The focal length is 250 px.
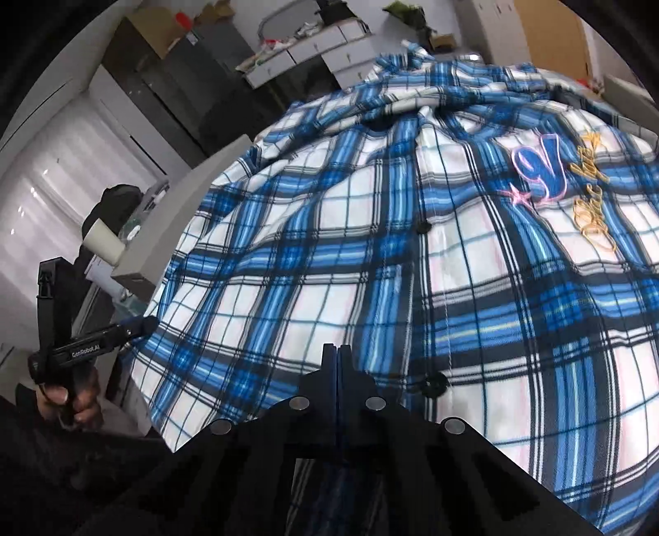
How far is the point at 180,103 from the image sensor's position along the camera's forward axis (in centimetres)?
153.9

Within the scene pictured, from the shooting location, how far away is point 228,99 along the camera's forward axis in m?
1.511

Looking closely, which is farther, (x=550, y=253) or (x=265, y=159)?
(x=265, y=159)

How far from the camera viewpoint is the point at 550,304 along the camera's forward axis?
3.31 inches

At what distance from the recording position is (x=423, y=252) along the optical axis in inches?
5.10

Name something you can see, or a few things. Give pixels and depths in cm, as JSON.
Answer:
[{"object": "shirt", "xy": [412, 268], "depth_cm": 12.8}]

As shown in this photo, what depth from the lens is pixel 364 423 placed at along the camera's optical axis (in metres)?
0.071

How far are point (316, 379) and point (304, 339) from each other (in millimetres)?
39

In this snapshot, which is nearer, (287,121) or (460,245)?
(460,245)

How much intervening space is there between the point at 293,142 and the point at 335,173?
13.5cm

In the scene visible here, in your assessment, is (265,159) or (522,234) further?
(265,159)

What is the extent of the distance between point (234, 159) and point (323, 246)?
0.393 m

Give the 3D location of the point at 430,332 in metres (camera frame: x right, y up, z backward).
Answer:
(0.042, -0.022, -0.107)

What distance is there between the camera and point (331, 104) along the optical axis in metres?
0.293

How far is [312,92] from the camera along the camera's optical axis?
154.7 cm

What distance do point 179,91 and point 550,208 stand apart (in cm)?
257.6

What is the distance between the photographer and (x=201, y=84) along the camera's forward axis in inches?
54.05

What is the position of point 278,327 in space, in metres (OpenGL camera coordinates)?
(-0.032, -0.024, -0.137)
